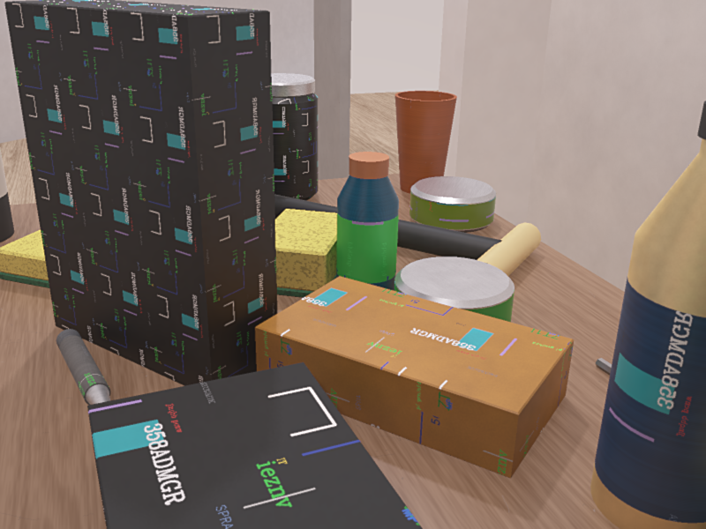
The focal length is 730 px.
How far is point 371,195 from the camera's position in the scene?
53.4 cm

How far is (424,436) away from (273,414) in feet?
0.29

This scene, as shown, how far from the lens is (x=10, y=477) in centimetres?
36.5

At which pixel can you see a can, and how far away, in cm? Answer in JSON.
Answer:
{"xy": [453, 203], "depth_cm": 69.2}

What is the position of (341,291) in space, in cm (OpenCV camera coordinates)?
(-0.7, 1.8, 48.3)

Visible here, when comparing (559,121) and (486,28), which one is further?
(486,28)

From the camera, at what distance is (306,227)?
0.60m

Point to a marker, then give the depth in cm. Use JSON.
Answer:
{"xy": [83, 368], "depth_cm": 43.5}

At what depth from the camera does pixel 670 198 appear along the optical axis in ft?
0.98

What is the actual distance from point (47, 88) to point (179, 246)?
0.13 metres

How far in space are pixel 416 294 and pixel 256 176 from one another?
14.4cm

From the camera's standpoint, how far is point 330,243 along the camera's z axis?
56.6cm

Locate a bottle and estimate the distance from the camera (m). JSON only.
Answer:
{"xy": [368, 222], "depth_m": 0.537}

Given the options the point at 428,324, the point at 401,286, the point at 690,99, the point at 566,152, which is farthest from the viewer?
the point at 566,152

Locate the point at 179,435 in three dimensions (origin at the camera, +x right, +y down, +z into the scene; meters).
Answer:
(-0.081, 0.079, 0.339)

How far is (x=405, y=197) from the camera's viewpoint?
31.87 inches

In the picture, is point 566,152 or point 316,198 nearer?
point 316,198

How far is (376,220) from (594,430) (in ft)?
0.70

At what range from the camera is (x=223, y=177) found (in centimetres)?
39.5

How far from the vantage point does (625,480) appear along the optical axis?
1.085 ft

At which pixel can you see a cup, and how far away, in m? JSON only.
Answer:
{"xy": [423, 134], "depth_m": 0.788}
